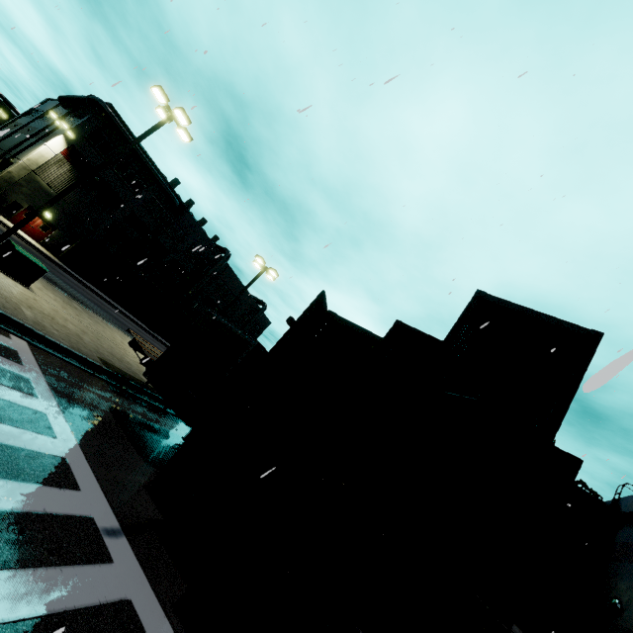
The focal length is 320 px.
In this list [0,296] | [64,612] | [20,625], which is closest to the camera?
[20,625]

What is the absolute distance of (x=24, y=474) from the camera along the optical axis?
4590 millimetres

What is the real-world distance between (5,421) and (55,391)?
260 centimetres

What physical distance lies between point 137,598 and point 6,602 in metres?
1.63

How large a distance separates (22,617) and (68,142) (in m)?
40.2

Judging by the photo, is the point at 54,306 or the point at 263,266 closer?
the point at 54,306

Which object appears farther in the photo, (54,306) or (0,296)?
(54,306)

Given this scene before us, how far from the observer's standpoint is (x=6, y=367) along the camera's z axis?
684cm

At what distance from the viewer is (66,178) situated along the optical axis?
105 ft

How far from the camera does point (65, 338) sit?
1089 centimetres

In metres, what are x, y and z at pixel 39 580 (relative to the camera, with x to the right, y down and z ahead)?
(-3.01, 2.86, 3.44)

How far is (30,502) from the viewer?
4.23 metres

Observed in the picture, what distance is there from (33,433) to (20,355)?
3473 millimetres

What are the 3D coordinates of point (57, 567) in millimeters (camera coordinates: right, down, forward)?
(-3045, 2952, 3727)

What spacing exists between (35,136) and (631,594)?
188ft

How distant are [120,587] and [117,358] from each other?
38.9ft

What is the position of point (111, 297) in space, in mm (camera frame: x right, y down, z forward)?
(-25674, -2413, 39594)

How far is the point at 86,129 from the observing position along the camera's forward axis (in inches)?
1236

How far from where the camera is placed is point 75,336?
1206cm

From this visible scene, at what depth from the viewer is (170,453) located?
31.7 feet

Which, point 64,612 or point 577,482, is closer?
point 64,612

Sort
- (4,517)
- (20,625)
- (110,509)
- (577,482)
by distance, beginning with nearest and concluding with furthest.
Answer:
(20,625) → (4,517) → (110,509) → (577,482)

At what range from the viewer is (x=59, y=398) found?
748 cm
